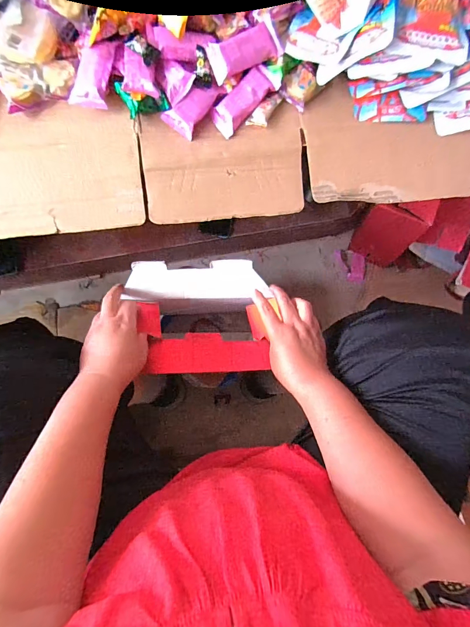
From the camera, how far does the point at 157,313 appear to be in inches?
21.14

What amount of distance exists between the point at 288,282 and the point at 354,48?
580 mm

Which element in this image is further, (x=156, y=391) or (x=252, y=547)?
(x=156, y=391)

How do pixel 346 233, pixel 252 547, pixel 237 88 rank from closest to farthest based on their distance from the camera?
1. pixel 252 547
2. pixel 237 88
3. pixel 346 233

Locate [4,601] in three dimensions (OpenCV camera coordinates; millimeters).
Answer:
(-172, 215, 246)

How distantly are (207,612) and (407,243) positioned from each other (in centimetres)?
77.1

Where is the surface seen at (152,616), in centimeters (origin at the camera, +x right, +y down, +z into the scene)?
(-5.4, 19.9, 21.6)

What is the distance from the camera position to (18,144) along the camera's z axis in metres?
0.426

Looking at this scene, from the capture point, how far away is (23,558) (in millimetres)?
270

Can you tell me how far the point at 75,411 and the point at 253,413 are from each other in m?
0.441

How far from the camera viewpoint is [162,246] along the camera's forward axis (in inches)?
31.57

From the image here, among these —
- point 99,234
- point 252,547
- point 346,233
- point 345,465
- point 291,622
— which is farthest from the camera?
point 346,233

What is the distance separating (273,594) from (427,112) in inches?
22.84

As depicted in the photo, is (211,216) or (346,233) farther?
(346,233)

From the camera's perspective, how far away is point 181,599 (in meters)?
0.228

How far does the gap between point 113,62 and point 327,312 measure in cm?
72.4

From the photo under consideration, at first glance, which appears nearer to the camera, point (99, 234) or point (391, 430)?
point (391, 430)

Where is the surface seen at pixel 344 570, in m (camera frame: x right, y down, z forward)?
(0.079, 0.184, 0.236)

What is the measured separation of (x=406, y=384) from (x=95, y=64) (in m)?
0.545

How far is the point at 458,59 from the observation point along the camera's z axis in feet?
1.293

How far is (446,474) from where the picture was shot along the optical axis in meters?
0.376

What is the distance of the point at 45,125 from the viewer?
1.404 ft

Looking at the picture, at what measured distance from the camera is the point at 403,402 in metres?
0.397
